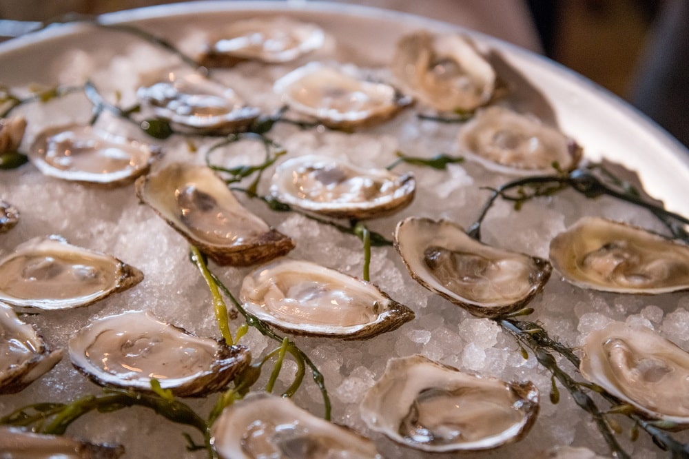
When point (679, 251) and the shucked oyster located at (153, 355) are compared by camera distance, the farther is point (679, 251).
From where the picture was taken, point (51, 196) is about 45 cm away.
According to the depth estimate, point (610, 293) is 40 cm from the camera.
